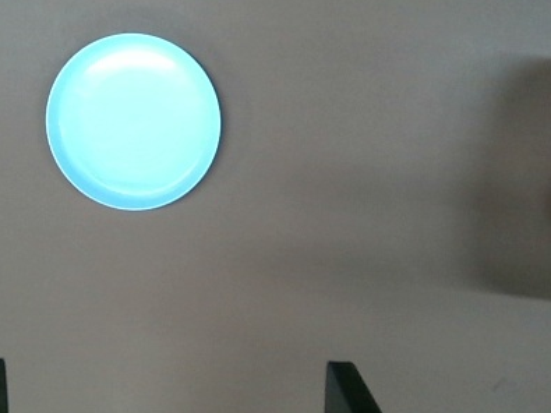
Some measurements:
Centering the claw on the light blue plate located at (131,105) means moving it 0.06 metres left and 0.11 metres up.
Looking down the gripper's axis, the fingertips are behind the light blue plate by 0.42 metres.
